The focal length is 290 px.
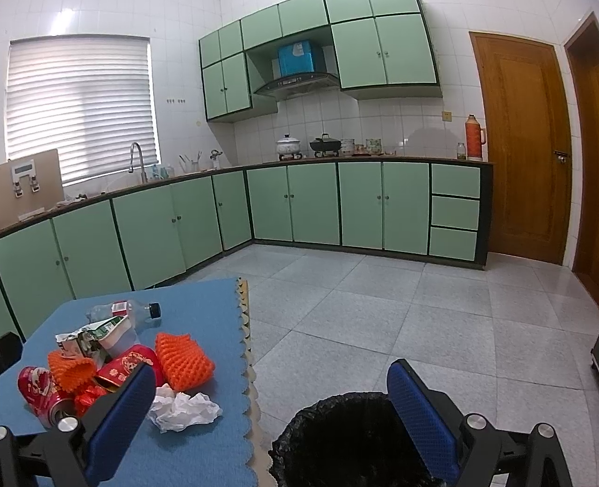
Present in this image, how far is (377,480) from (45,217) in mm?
1921

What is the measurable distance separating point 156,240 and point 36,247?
0.891 metres

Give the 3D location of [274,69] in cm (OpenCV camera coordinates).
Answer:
(-21.8, -193.3, 274.4)

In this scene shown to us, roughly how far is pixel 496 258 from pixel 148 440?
8.567ft

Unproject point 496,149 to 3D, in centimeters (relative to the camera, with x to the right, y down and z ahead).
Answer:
(172.1, -86.7, 197.1)

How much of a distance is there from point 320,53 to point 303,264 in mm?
2074

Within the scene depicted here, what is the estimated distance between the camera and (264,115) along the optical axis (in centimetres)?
300.2

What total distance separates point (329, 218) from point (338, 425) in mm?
1954

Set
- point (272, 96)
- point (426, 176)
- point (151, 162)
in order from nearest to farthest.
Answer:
point (426, 176) < point (151, 162) < point (272, 96)

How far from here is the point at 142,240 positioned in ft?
5.840

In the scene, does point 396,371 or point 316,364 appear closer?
point 396,371

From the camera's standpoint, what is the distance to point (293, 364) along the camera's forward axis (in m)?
1.097

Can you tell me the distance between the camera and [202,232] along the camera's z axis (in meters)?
2.265

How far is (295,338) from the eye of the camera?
1.281 meters

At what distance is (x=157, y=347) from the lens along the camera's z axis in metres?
0.346

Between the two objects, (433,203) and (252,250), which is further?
(252,250)

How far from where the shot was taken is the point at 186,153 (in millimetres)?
2662

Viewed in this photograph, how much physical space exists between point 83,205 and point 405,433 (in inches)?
74.86

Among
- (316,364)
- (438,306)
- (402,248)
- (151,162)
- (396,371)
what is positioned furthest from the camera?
(151,162)

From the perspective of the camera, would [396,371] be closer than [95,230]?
Yes

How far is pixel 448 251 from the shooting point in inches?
76.32

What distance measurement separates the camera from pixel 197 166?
2790mm

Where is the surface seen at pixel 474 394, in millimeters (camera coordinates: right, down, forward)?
(669, 524, 813)
